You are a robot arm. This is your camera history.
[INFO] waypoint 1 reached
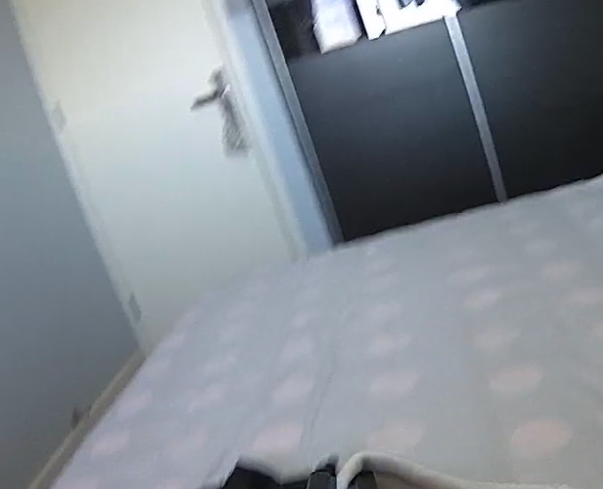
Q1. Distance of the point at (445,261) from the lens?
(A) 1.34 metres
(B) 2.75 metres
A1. (A)

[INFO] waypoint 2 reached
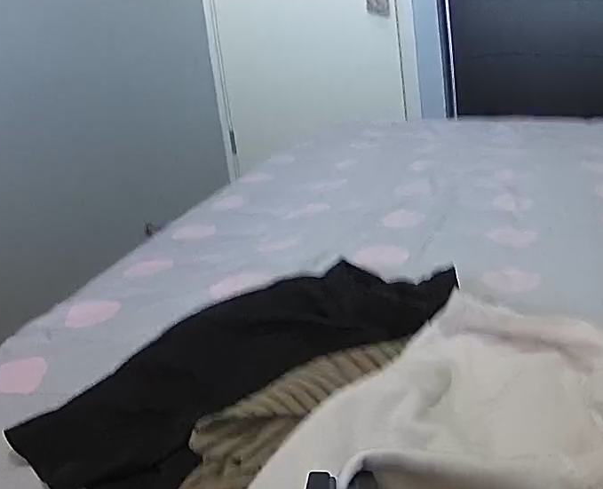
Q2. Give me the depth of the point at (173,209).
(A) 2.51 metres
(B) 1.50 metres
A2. (A)

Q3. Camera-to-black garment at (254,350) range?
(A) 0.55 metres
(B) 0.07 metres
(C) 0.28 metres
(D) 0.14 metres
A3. (A)

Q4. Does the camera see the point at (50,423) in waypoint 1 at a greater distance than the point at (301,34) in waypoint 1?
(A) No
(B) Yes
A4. (A)

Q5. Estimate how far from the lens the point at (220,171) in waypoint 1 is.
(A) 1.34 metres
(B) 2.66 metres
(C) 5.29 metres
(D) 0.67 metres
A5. (B)

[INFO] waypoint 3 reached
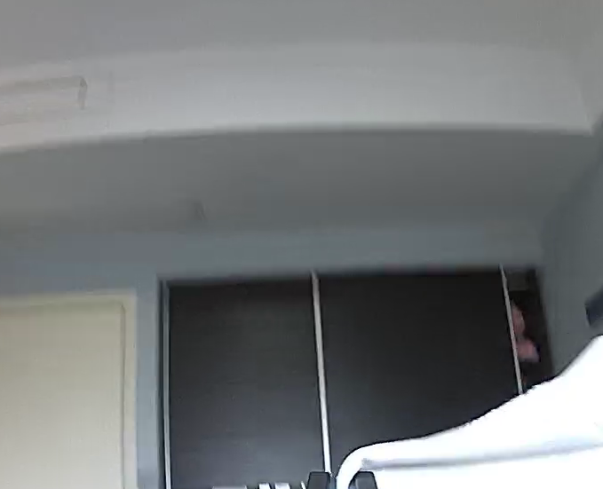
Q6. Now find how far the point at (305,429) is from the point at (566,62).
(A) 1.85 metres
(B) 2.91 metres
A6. (A)

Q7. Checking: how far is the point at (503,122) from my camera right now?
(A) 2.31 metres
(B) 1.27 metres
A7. (A)

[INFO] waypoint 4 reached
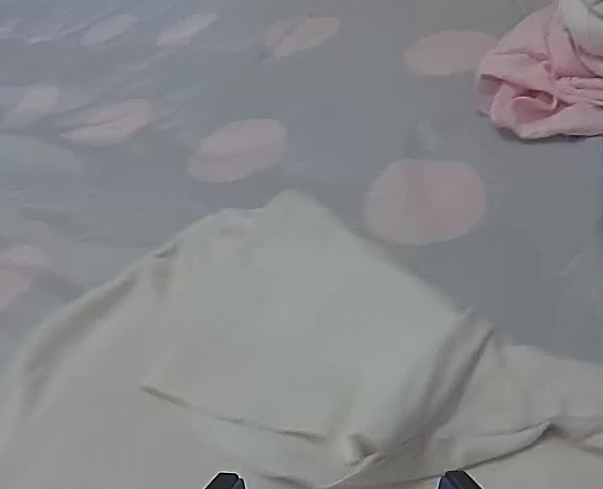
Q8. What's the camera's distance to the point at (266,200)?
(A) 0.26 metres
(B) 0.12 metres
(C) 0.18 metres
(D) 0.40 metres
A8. (D)

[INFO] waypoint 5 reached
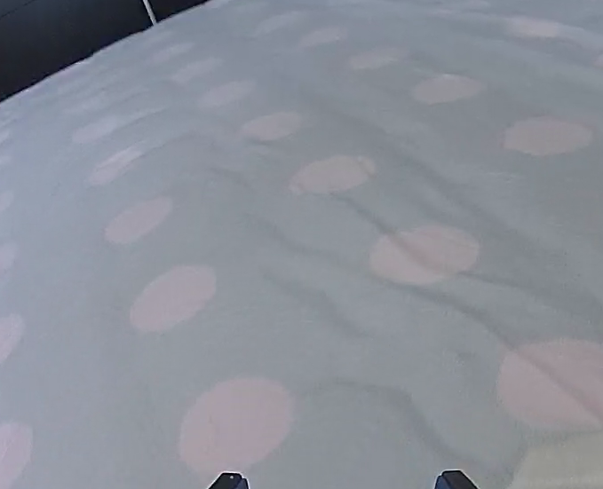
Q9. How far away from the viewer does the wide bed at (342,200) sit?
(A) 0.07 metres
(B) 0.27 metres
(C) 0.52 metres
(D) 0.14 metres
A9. (C)

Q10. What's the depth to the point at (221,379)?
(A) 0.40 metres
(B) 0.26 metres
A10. (A)

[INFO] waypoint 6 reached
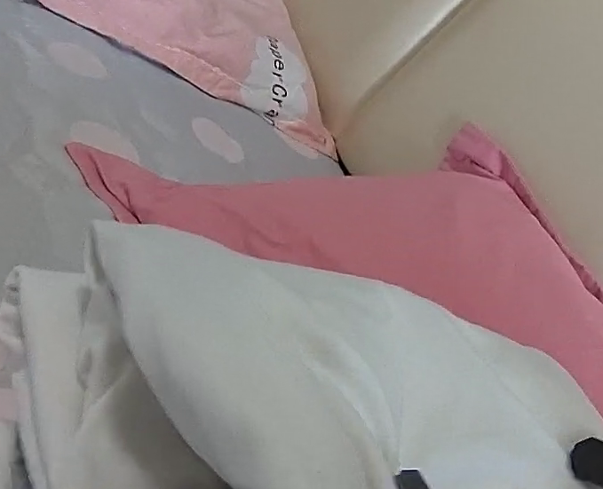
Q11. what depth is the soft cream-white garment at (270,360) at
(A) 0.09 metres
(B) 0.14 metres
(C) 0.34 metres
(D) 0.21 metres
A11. (B)

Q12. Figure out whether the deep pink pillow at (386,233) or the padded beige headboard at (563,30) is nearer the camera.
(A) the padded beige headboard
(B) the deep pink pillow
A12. (B)

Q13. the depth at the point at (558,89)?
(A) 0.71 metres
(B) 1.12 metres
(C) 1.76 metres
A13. (A)

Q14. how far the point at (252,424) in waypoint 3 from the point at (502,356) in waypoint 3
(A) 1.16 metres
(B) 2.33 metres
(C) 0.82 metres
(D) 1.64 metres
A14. (A)

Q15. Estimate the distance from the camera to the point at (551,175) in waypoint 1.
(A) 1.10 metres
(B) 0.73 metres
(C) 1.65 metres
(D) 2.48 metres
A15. (D)

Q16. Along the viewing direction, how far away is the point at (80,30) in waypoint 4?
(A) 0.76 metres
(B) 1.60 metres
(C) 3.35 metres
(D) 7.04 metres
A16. (A)

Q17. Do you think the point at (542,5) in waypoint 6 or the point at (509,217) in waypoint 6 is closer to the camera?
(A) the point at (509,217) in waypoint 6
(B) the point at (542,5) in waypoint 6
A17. (A)

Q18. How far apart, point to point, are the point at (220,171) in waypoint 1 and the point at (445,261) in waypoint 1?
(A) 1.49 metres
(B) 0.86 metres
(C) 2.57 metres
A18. (A)

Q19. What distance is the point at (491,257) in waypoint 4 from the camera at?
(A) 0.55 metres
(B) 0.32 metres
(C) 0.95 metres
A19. (B)

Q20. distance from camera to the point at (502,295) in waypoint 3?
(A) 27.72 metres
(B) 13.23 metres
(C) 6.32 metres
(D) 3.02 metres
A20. (D)

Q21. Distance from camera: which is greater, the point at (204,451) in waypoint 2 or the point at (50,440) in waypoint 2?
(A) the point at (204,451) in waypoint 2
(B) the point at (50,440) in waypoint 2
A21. (B)

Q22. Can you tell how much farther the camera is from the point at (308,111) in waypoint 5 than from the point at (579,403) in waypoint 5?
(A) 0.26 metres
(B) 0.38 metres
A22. (B)

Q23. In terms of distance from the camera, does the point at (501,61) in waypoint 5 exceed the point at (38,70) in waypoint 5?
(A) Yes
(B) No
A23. (B)

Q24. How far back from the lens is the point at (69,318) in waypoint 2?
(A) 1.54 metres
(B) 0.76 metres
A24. (B)

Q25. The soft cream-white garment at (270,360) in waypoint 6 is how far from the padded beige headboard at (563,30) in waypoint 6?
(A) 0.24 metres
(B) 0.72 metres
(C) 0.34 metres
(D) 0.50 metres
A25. (B)

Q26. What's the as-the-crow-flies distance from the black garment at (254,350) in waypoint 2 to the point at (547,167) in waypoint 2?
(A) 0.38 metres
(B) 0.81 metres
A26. (B)

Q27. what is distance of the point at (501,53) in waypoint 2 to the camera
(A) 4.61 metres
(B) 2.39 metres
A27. (B)

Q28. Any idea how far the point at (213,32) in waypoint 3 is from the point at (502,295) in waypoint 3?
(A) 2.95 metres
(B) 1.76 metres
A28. (B)

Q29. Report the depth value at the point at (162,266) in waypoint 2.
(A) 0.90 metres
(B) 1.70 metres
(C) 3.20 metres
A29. (A)

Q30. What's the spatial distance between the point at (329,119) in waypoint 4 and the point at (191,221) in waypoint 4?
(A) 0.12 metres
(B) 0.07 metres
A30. (A)

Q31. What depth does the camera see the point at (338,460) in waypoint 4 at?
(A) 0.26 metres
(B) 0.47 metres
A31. (A)

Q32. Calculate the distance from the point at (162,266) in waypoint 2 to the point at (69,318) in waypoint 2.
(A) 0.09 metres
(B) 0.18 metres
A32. (B)

